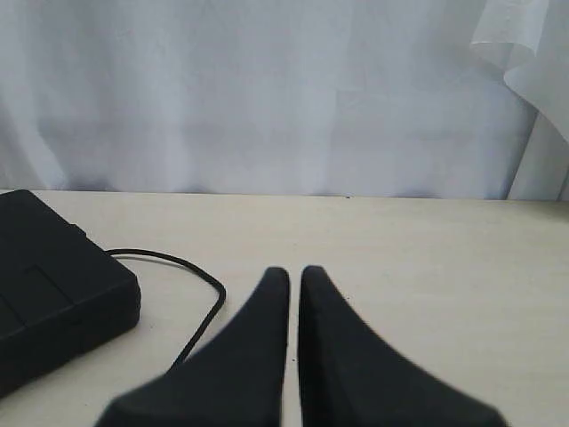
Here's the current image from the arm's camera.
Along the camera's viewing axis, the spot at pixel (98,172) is seventy-two centimetres out.
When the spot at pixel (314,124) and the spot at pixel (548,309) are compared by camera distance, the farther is the spot at pixel (314,124).
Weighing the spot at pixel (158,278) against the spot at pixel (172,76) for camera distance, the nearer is the spot at pixel (158,278).
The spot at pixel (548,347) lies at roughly forty-three centimetres from the camera.
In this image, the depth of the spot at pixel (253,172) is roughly seventy-two centimetres.
